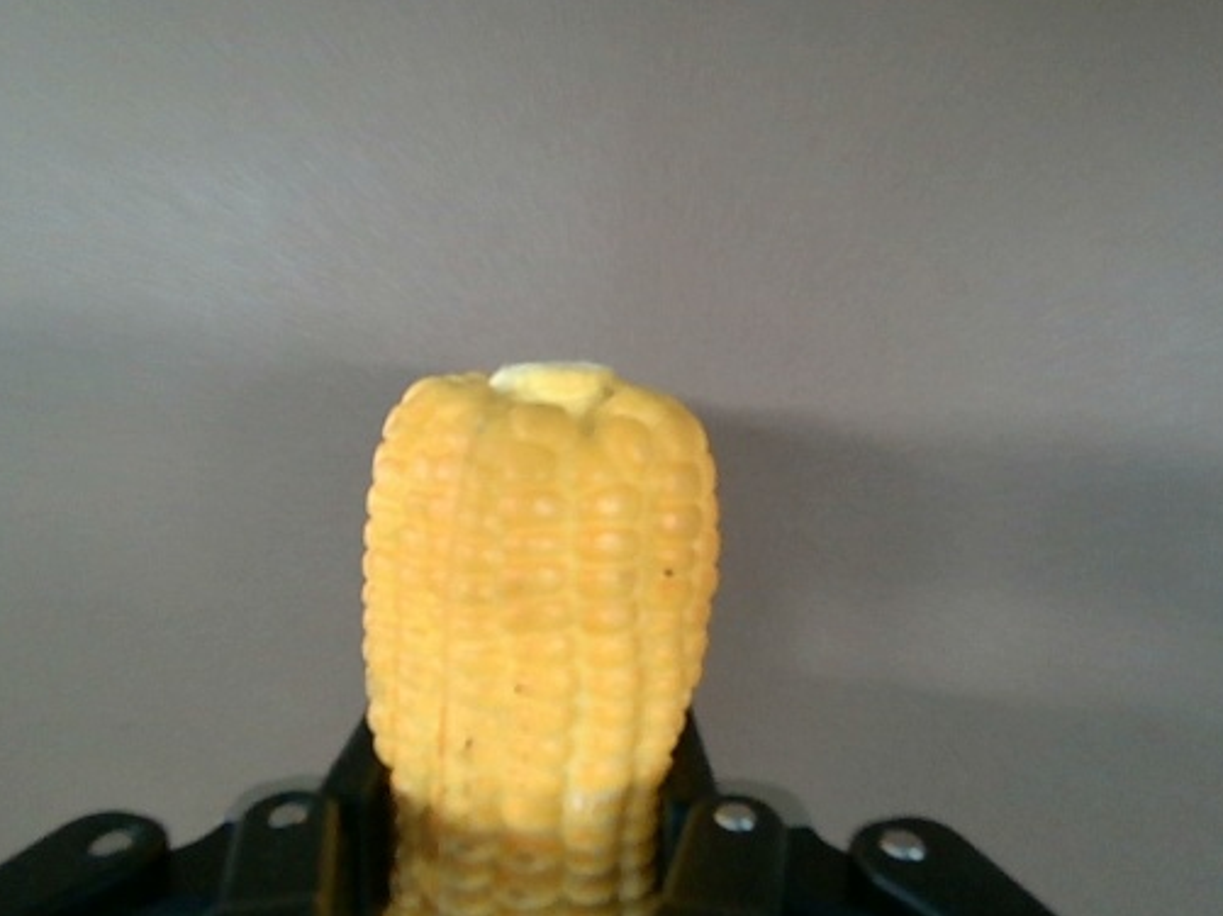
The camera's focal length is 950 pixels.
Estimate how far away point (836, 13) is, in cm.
19.4
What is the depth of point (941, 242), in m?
0.195
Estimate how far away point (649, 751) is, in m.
0.121
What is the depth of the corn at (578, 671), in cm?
12.5
